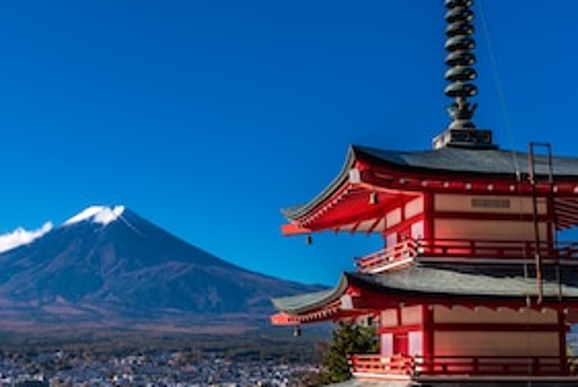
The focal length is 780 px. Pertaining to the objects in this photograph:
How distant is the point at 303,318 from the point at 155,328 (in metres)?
66.0

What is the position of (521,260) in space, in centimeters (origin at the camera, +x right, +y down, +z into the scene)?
(297, 88, 1022)

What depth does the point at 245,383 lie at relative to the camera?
203 feet

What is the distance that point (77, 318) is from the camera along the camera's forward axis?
74.0 metres

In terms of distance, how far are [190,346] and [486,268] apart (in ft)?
205

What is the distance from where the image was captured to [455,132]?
11.6 m

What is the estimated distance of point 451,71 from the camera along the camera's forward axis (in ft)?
38.9

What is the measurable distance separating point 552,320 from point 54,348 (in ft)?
187

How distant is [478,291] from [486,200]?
62.9 inches

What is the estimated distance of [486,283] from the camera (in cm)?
955

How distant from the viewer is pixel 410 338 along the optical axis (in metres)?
10.4

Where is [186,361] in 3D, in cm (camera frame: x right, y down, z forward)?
(-918, 1497, 6757)

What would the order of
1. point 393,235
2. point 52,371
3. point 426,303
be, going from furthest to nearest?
point 52,371 > point 393,235 > point 426,303

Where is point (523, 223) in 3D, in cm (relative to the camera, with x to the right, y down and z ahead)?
(306, 42, 1048)

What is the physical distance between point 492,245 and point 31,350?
55.3 meters

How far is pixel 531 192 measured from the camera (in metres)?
10.1

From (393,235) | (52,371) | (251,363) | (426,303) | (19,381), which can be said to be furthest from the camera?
(251,363)

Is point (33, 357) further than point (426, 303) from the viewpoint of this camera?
Yes

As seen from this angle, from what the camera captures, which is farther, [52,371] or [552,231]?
[52,371]

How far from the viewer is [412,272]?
987 centimetres

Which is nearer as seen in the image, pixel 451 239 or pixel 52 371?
pixel 451 239

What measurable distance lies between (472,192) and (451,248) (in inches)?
29.6

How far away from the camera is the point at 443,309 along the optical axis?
32.5 feet
